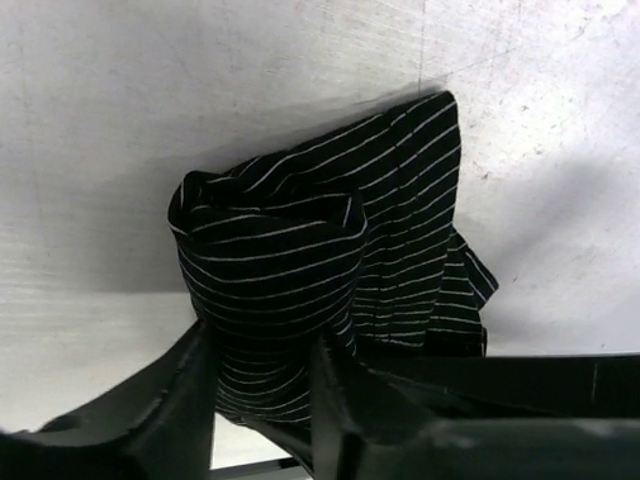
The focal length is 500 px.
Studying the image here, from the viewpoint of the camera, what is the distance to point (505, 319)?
25.6 centimetres

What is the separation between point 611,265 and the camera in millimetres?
258

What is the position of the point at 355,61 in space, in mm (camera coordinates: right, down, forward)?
(8, -43, 124)

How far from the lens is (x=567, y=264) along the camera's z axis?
9.42 inches

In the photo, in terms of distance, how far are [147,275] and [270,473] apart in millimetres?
206

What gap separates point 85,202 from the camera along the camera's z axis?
12.0cm

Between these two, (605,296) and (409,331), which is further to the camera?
(605,296)

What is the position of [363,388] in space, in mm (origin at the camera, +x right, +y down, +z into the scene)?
(8, 27, 91)

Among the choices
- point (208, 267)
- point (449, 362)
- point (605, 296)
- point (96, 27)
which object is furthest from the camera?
point (605, 296)

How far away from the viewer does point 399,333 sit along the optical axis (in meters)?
0.184

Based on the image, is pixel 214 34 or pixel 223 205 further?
pixel 223 205

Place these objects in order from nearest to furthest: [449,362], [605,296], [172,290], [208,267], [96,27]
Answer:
[96,27]
[208,267]
[172,290]
[449,362]
[605,296]

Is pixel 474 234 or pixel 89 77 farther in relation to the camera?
pixel 474 234

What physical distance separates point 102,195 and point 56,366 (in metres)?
0.071

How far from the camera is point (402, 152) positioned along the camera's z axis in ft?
0.457

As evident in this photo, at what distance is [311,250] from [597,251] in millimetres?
174

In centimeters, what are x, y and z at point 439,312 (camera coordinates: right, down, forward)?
(4.5, 2.7, 19.0)

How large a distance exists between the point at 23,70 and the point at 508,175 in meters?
0.148

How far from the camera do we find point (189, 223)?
0.407 ft

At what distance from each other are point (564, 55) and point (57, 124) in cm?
13.6

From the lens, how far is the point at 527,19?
13.6 cm

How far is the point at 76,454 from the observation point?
0.137 feet

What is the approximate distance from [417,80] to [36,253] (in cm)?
10.9
